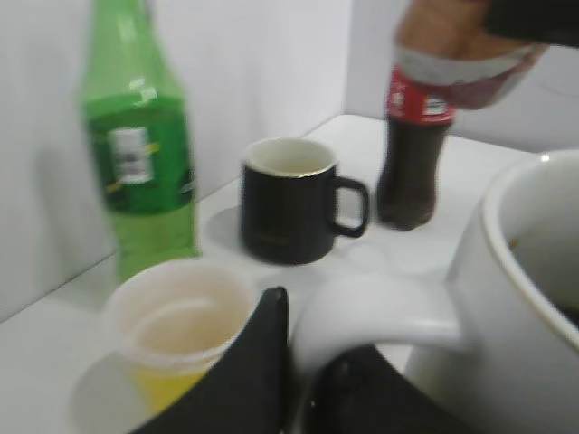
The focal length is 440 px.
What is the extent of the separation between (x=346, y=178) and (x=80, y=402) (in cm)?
24.3

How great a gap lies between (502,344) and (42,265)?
336 mm

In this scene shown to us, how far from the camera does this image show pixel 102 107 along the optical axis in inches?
9.58

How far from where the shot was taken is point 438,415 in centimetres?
6.5

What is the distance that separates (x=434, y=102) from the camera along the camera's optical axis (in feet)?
1.22

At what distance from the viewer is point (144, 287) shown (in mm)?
237

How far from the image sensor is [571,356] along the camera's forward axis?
0.06 meters

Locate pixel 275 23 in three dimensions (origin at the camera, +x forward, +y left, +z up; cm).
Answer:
(50.2, 1.6, 20.1)

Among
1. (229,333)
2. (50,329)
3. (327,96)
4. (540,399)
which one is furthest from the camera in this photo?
(327,96)

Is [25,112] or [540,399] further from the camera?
[25,112]

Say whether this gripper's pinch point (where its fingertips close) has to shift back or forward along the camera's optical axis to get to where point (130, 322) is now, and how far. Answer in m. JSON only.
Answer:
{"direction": "forward", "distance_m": 0.104}

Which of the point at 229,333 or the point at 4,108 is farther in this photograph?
the point at 4,108

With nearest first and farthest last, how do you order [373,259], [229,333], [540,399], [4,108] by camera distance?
[540,399] → [229,333] → [4,108] → [373,259]

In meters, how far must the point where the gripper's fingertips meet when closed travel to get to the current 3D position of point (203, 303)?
0.15

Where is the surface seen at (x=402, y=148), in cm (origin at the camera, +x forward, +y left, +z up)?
(40.2, -10.2, 4.8)

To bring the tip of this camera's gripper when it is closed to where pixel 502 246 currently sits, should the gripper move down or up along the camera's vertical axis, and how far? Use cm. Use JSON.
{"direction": "up", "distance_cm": 2.4}

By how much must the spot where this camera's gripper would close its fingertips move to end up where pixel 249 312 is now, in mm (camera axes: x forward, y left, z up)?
(95, 22, -22)

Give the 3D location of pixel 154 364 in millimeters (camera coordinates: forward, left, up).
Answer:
(189, 57, -69)

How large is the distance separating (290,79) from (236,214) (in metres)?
0.21

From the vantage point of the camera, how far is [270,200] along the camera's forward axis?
35.3 centimetres

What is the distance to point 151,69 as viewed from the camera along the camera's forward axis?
0.25 metres

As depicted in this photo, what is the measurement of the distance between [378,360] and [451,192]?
0.47 metres

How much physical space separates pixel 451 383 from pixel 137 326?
0.18 meters

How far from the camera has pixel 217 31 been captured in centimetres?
42.3

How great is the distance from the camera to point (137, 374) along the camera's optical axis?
198mm

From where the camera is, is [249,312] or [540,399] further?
[249,312]
